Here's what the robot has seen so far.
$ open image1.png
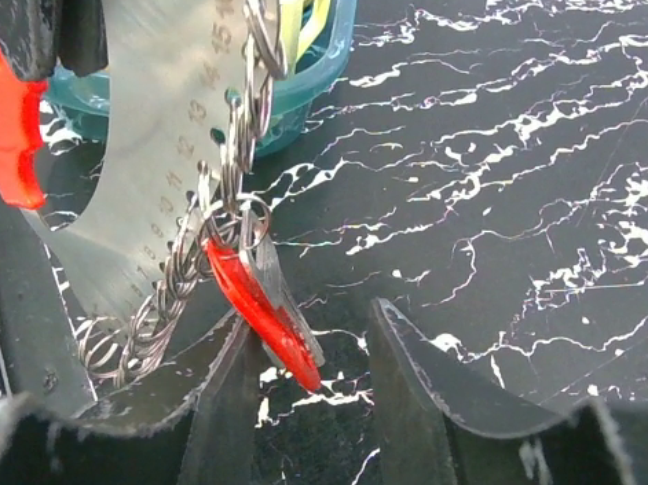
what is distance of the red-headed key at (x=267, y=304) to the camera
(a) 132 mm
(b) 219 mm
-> (a) 132 mm
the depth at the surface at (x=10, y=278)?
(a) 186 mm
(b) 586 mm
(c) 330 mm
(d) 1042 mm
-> (c) 330 mm
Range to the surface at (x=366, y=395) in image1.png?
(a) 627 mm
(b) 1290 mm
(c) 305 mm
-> (c) 305 mm
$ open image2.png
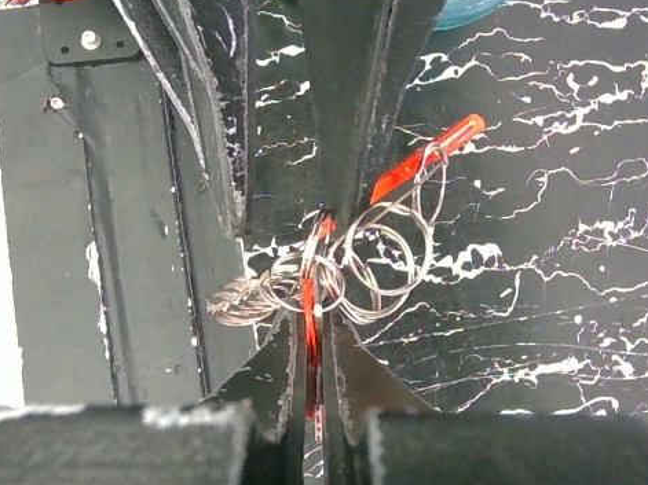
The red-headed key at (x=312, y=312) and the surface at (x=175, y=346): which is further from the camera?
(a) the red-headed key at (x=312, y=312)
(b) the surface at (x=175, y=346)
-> (b) the surface at (x=175, y=346)
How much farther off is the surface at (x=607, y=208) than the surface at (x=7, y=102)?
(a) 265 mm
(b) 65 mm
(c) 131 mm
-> (b) 65 mm
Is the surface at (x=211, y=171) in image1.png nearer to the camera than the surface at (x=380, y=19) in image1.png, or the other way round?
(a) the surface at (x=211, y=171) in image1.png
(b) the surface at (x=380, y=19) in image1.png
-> (a) the surface at (x=211, y=171) in image1.png
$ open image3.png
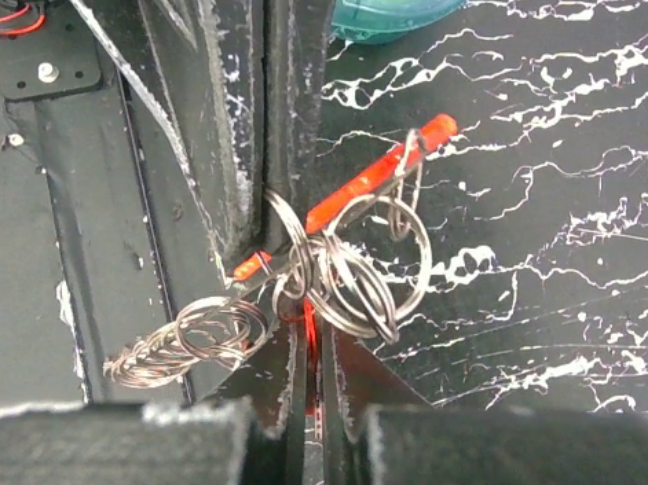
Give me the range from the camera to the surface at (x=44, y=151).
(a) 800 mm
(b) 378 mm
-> (b) 378 mm
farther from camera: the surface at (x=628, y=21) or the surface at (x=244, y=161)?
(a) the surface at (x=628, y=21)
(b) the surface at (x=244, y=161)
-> (a) the surface at (x=628, y=21)
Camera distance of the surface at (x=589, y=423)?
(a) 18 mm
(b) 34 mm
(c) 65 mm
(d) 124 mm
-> (b) 34 mm
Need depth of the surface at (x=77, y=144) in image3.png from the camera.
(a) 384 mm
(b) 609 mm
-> (a) 384 mm
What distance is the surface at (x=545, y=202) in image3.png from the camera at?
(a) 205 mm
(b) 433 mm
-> (b) 433 mm
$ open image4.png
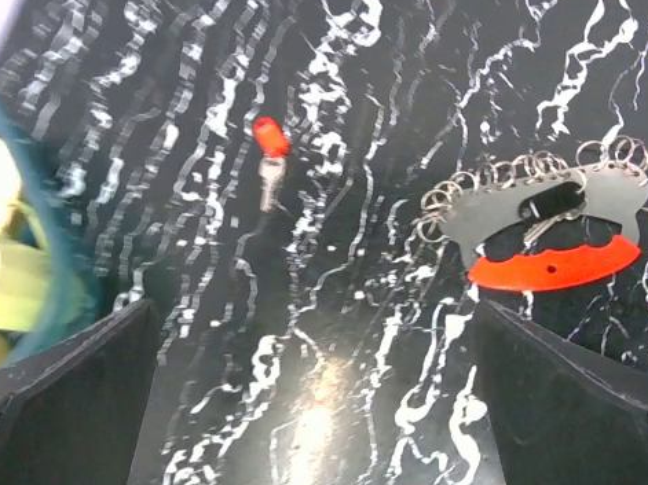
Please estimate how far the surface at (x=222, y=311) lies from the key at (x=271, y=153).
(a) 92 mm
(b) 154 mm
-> (b) 154 mm
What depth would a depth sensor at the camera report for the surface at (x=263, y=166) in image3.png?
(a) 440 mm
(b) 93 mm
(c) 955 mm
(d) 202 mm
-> (b) 93 mm
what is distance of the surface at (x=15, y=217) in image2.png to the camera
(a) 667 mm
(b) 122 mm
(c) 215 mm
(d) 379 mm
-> (d) 379 mm
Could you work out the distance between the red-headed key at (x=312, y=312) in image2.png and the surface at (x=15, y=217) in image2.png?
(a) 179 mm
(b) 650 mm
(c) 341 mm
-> (c) 341 mm
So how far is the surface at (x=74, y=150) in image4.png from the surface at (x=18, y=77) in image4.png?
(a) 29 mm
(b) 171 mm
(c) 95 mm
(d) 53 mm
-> (b) 171 mm
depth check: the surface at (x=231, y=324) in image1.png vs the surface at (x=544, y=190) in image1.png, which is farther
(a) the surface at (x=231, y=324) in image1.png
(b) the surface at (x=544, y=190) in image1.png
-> (b) the surface at (x=544, y=190) in image1.png
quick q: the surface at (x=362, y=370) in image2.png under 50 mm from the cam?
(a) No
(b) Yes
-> (a) No
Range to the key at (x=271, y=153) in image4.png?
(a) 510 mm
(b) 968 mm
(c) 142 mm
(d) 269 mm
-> (a) 510 mm
